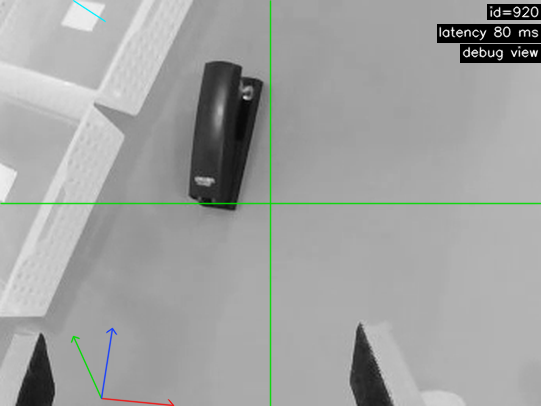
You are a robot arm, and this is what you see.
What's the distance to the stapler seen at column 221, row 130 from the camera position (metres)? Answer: 0.444 meters
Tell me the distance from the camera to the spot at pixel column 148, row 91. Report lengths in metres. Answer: 0.534 meters
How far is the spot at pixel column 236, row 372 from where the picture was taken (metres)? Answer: 0.439 meters
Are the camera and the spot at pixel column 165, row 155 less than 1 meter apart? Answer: yes
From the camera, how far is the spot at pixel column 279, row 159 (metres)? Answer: 0.475 meters
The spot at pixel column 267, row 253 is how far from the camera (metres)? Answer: 0.457 meters
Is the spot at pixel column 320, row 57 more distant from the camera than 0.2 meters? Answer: yes
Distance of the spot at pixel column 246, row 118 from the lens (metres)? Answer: 0.477 meters
